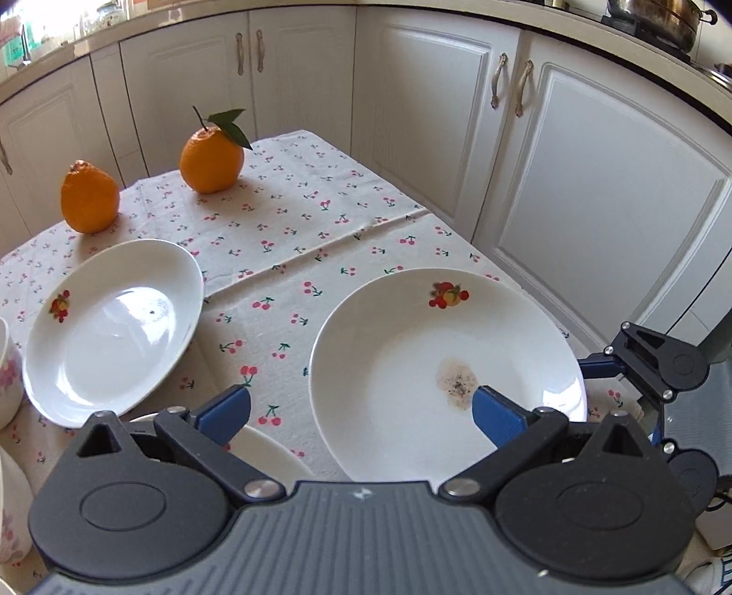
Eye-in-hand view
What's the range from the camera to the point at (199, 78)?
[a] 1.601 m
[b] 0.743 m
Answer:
b
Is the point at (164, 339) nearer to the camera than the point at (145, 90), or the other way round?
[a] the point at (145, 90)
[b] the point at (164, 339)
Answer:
b
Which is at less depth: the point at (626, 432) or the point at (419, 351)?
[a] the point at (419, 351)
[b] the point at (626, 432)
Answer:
b
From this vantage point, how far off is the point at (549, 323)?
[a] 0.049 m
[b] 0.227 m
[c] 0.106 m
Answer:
b
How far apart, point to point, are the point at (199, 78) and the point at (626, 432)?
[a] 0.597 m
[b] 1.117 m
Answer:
b
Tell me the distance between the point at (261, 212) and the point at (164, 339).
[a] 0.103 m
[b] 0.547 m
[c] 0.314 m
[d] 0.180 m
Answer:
d
